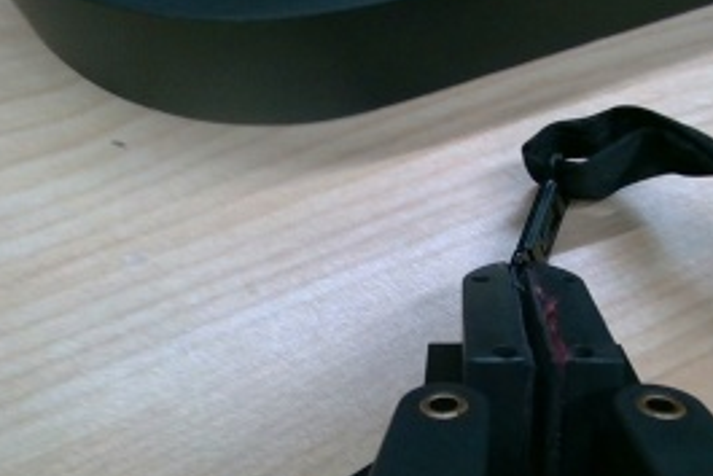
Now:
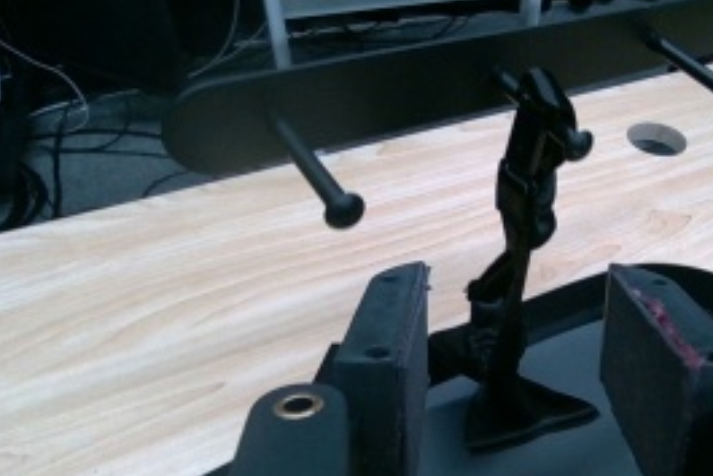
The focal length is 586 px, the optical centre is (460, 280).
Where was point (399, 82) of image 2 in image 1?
moved
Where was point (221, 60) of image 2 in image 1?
out of view
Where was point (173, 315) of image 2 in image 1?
out of view
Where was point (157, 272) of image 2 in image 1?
out of view
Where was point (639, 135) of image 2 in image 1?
out of view
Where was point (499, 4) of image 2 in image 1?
out of view
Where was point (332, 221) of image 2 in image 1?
moved
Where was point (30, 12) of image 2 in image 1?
out of view
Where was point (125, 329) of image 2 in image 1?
out of view
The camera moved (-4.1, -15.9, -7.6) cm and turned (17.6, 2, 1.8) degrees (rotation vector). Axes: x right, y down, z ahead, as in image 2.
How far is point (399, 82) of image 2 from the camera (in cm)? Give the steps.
In image 1: it moved, so can't triangulate
Depth: about 15.5 cm
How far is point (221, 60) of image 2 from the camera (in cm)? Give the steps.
In image 1: out of view, so can't triangulate
Depth: about 169.2 cm
